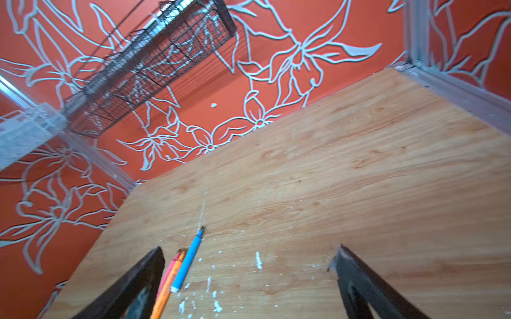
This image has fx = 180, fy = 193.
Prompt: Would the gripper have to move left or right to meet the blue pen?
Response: Left.

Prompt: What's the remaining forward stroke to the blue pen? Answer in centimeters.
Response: 18.0 centimetres.

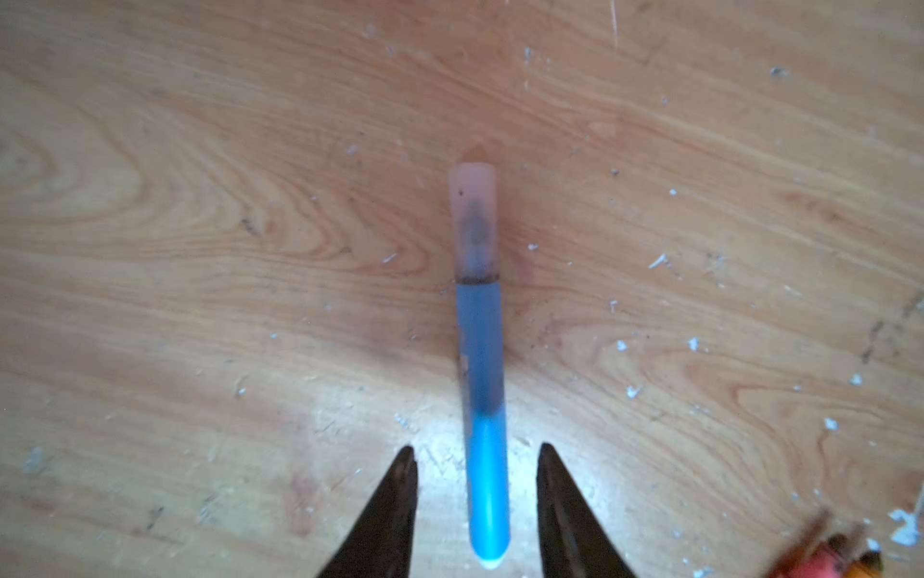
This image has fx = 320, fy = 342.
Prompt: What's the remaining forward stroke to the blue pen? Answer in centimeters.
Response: 2.2 centimetres.

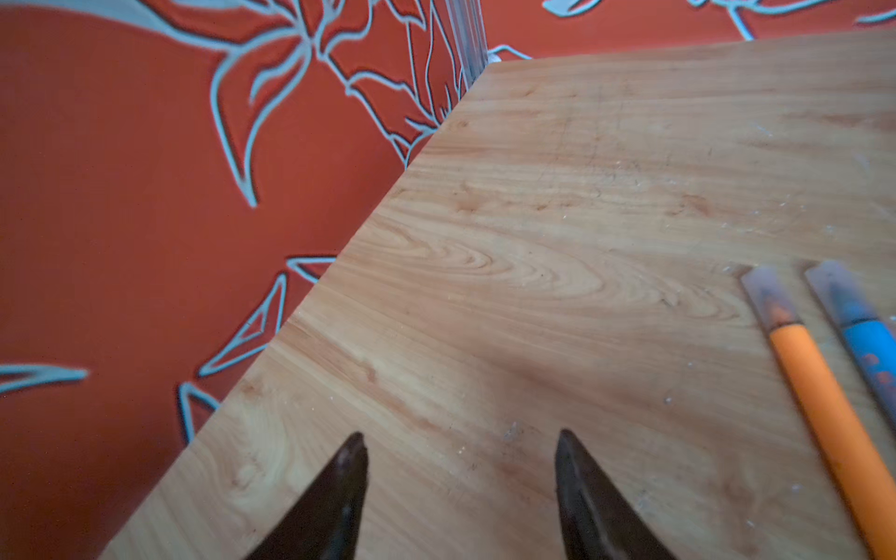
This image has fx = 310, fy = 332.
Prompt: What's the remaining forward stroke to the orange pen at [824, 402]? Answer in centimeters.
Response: 3.8 centimetres.

